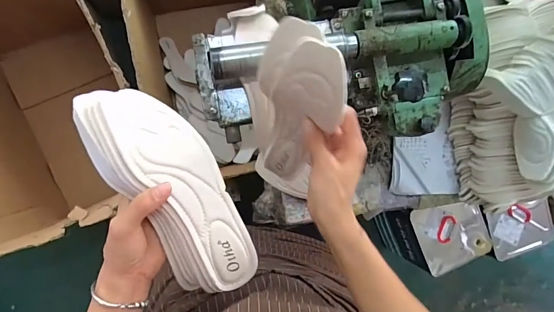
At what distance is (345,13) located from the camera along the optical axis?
0.468 metres

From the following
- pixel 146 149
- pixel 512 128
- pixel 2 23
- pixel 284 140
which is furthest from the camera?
pixel 2 23

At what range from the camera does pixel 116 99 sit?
315mm

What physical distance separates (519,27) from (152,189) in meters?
0.676

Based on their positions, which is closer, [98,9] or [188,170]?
[188,170]

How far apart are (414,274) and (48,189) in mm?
1404

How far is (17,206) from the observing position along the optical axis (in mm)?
971

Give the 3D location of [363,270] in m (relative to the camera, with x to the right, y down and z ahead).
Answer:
(0.088, 0.117, 0.350)

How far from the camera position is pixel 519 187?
61.6 centimetres

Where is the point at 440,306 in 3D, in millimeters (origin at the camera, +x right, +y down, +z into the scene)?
(682, 629, 1440)

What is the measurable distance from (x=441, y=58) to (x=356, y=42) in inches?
5.78

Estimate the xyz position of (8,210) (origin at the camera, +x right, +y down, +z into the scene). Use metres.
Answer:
(-0.727, 0.147, 0.932)

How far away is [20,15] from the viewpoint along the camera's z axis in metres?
1.050

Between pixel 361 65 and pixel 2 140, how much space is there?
1111 mm

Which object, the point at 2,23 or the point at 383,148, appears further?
the point at 2,23

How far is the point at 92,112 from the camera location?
30.5cm

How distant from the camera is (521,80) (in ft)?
1.785

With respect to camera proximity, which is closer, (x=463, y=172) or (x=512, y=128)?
(x=512, y=128)

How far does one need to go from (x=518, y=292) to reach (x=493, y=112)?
1.339 m

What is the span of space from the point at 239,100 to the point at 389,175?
1.272ft

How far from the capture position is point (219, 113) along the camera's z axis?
1.448 ft

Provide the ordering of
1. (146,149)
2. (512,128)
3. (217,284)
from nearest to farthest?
(146,149) → (217,284) → (512,128)

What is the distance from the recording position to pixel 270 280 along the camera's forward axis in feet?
1.360
